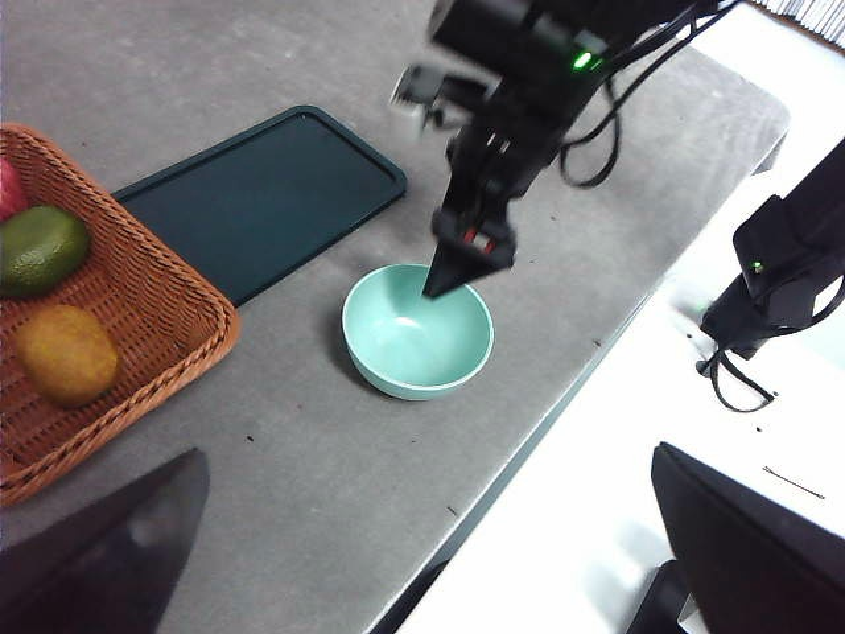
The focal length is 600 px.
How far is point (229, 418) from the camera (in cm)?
44.7
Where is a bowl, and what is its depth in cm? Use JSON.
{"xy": [416, 332], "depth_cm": 51.6}
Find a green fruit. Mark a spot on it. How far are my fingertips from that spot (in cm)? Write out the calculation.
Where the fingertips would meet: pixel (437, 461), depth ≈ 12.3 cm
Green fruit: pixel (40, 248), depth ≈ 43.4 cm
Forward = object depth - fingertip depth = 43.4 - 12.3 = 31.1 cm
Right of the fingertips ≈ -28.3 cm
Down from the fingertips ≈ -7.9 cm
Straight-line distance = sqrt(forward^2 + right^2 + down^2) = sqrt(31.1^2 + (-28.3)^2 + (-7.9)^2) = 42.8 cm
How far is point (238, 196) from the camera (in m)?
0.572
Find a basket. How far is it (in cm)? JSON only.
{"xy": [147, 332], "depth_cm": 46.5}
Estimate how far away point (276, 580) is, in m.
0.391
